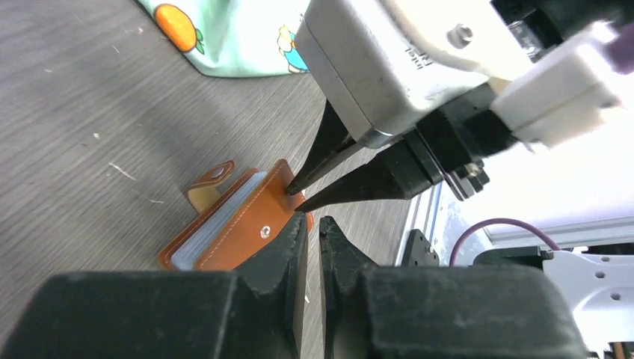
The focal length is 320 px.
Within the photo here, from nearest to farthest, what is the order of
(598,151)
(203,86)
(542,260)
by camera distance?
(203,86), (542,260), (598,151)

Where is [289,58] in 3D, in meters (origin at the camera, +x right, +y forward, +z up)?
(-0.026, 0.315, 0.120)

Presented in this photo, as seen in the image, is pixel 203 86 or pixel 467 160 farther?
pixel 203 86

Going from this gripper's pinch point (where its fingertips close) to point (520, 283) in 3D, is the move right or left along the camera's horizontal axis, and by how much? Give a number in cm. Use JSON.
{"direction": "right", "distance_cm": 2.4}

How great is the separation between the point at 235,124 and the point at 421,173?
6.79 inches

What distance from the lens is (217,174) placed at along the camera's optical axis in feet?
0.76

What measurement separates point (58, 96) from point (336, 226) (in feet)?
0.57

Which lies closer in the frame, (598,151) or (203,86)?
(203,86)

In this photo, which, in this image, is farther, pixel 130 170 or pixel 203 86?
pixel 203 86

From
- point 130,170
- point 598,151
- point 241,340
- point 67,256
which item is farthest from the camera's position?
point 598,151

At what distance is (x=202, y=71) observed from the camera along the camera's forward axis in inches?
9.85

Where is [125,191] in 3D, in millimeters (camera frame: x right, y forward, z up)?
(-114, 192, -6)

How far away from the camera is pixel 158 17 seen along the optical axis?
0.753ft

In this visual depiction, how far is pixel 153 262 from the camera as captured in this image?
0.19 m

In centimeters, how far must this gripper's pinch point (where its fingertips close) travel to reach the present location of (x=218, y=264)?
7.2

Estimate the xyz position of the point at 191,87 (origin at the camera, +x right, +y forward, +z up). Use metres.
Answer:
(-0.095, 0.243, 0.071)

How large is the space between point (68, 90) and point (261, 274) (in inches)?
7.20

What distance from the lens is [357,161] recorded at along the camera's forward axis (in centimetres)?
37.6

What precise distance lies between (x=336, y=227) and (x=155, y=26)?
0.699ft

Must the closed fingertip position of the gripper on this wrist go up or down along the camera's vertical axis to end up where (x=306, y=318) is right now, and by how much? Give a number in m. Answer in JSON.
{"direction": "down", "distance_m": 0.096}

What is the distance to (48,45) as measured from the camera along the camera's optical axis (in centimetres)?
18.2

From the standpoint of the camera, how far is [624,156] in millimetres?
475

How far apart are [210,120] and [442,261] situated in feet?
1.23

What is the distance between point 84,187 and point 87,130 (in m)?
0.03

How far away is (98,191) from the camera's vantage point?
0.18m

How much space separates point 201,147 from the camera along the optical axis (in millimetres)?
237

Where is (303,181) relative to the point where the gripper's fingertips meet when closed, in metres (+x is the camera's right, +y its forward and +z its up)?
(-0.006, 0.059, 0.018)
